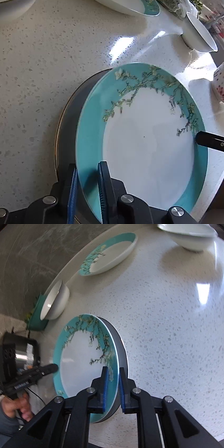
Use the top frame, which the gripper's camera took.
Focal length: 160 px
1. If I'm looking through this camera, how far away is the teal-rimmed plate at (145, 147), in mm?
approximately 174 millimetres
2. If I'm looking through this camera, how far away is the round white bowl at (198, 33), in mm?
approximately 352 millimetres
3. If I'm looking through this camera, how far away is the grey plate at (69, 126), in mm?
approximately 145 millimetres
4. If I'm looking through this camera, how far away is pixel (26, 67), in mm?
approximately 152 millimetres
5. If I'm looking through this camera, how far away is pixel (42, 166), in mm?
approximately 131 millimetres
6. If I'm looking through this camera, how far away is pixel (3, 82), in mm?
approximately 135 millimetres
